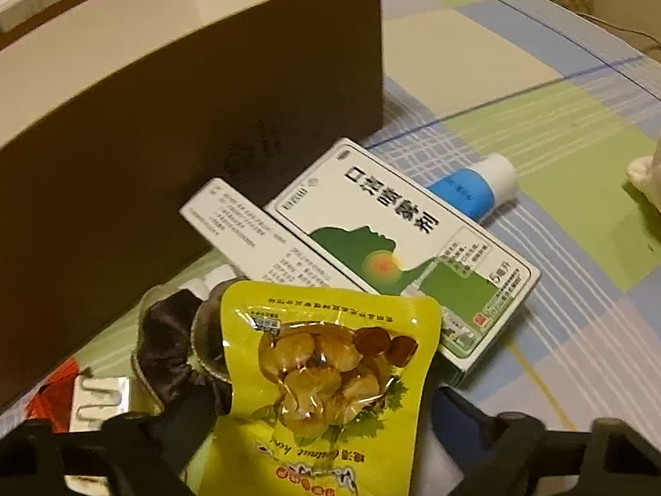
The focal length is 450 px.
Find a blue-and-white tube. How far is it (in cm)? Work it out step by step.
Pixel: (472, 186)
Edge pixels: (465, 167), (491, 213)
Size in the image = √((491 − 465)² + (213 − 167)²) = 53 px
Real size ≈ 2.8 cm
Depth = focal length × real size ÷ size in the image = 450 × 2.8 ÷ 53 = 23.8 cm
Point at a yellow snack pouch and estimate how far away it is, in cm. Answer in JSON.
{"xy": [328, 384], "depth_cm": 14.8}
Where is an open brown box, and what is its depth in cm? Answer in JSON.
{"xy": [106, 186], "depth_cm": 18.0}
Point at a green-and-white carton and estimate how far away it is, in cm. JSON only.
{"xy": [406, 246], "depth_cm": 18.4}
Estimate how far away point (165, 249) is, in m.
0.228
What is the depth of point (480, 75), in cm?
33.0
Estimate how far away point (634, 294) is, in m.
0.199
